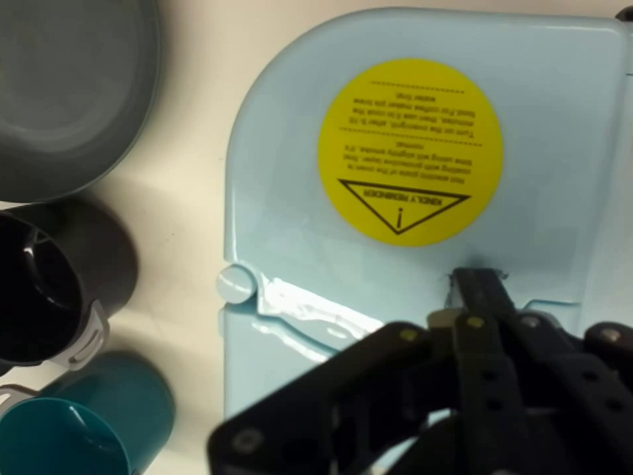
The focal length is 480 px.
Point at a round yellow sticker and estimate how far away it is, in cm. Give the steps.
Pixel: (411, 152)
Edges: (410, 59), (410, 246)
Span in pixels = 246 - 59 = 187 px
Actual span ~ 6.5 cm
Distance from the camera = focal length * actual span / span in pixels = 480 * 6.5 / 187 = 16.7 cm
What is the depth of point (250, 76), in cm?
37.6
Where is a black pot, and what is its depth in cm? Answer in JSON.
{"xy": [19, 284], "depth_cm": 40.9}
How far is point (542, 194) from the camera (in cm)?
17.0
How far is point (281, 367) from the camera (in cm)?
19.6
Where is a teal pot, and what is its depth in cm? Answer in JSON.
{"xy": [65, 429], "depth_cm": 43.8}
